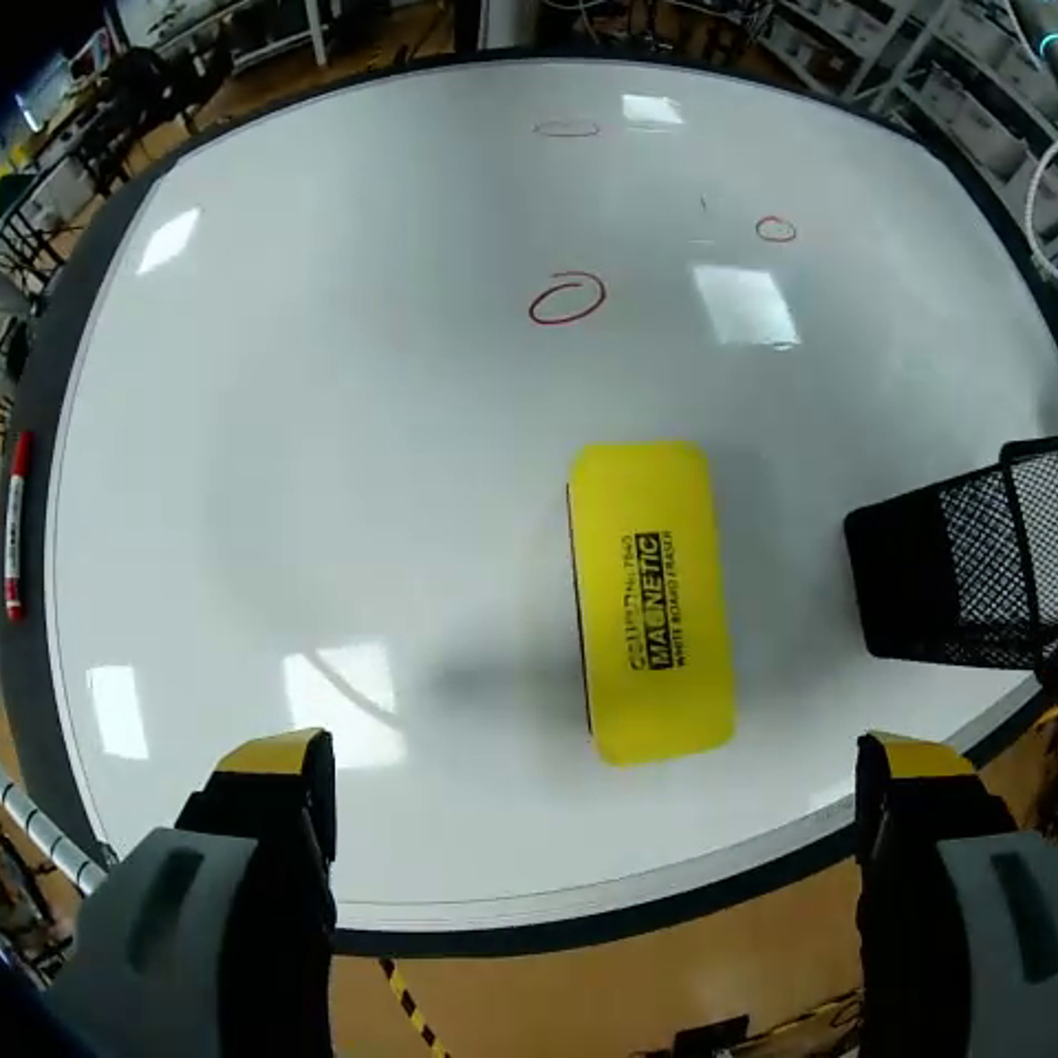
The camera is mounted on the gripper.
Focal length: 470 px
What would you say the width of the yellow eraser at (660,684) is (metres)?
That'd be about 0.050 metres.
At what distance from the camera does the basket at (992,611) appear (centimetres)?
Depth: 12.3 centimetres.
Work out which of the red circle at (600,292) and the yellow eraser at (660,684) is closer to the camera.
Going with the yellow eraser.
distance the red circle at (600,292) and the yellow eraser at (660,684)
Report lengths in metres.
That's roughly 0.175 metres.
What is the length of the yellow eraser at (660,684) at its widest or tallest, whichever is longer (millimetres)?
My estimate is 109 millimetres.
